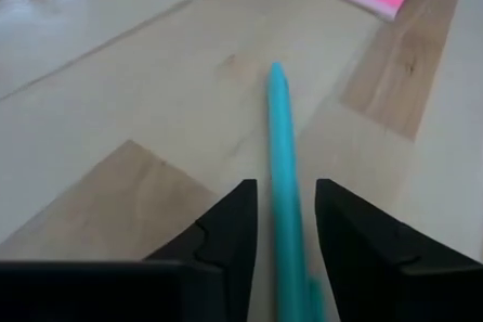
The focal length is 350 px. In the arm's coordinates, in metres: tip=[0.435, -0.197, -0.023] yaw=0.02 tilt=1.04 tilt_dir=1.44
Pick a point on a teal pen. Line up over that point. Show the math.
Teal pen: at (287, 209)
Where the gripper would land: (284, 204)
Error right in the image ≈ 0.001 m
Error up in the image ≈ -0.001 m
Image right, in the arm's axes = (cos(yaw), sin(yaw)) = (cos(0.02), sin(0.02)) = (1.000, 0.020)
Image up, in the arm's axes = (-sin(yaw), cos(yaw)) = (-0.020, 1.000)
Move = error right × image right + error up × image up = 0.001 × (1.000, 0.020) + (-0.001) × (-0.020, 1.000) = (0.001, -0.001) m
Target = tip + move = (0.435, -0.197) + (0.001, -0.001) = (0.436, -0.198) m
Distance to move = √(0.001² + (-0.001)²) = 0.001 m
Lined up already (within 0.02 m)? 0.001 < 0.02, so yes
